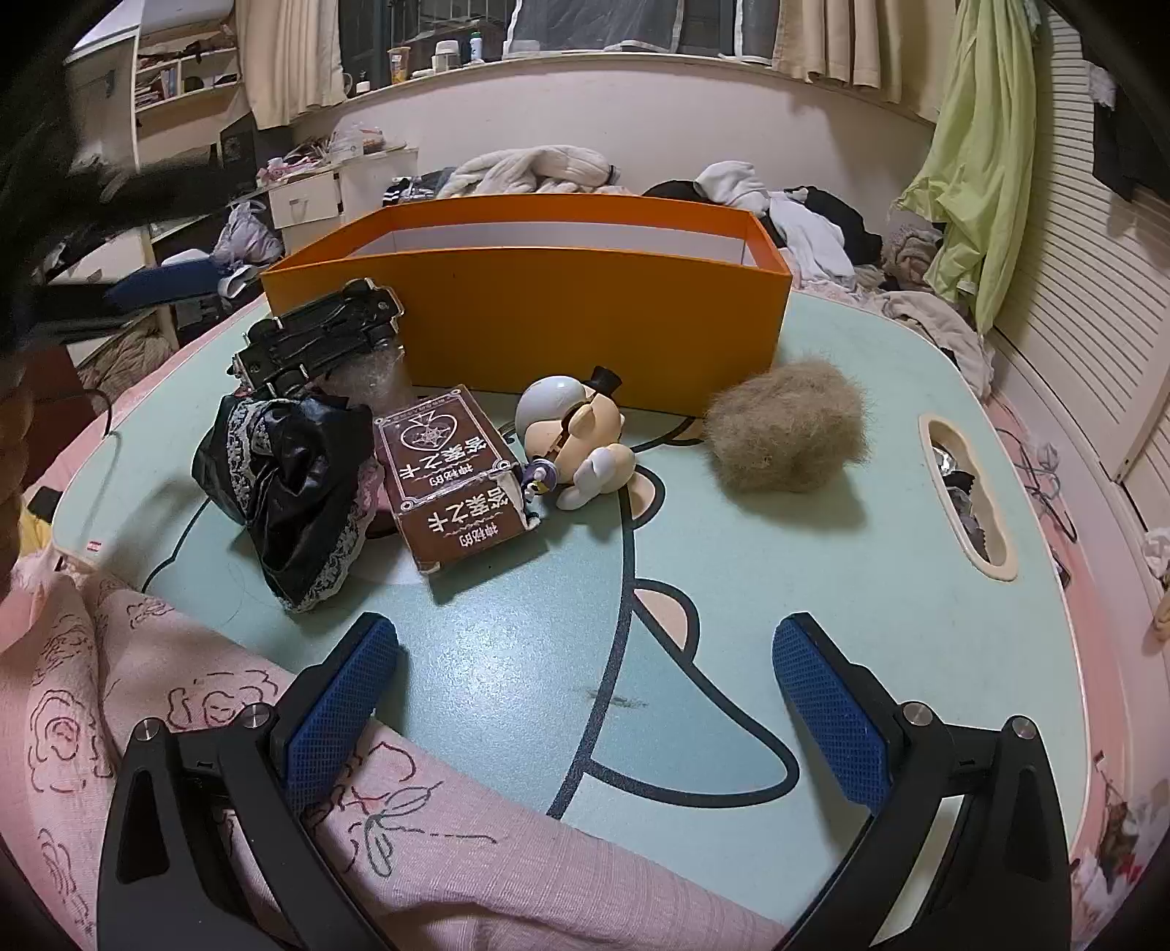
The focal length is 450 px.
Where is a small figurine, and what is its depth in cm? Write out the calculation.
Location: (570, 424)
Edge pixels: (561, 376), (584, 504)
Size in the image = √((584 − 561)² + (504 − 376)²) = 130 px
Real size ≈ 3.9 cm
Distance = focal length × real size ÷ size in the image = 450 × 3.9 ÷ 130 = 13.5 cm
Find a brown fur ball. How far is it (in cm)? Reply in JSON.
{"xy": [786, 431], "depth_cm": 12.8}
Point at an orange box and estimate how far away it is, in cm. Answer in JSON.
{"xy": [513, 288], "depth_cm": 14.2}
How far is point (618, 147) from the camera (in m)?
1.092
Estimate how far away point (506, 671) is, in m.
0.105
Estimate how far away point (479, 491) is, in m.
0.120
